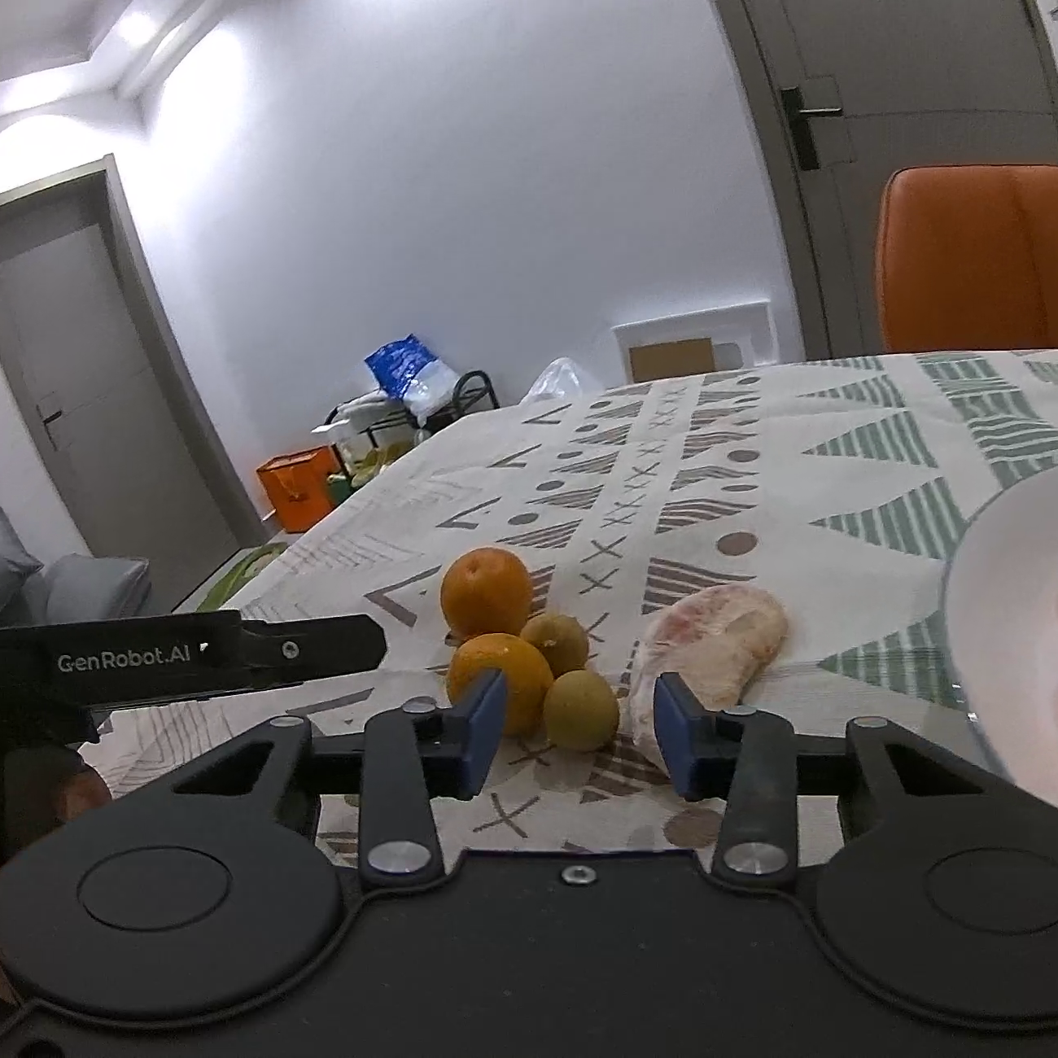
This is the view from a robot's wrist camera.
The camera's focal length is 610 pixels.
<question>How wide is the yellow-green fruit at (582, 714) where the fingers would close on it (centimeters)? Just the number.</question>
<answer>2.5</answer>
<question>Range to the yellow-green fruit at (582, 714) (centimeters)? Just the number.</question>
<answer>18.9</answer>
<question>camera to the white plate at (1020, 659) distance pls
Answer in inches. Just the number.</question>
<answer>5.9</answer>
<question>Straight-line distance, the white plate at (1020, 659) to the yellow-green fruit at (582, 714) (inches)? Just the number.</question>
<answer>5.7</answer>
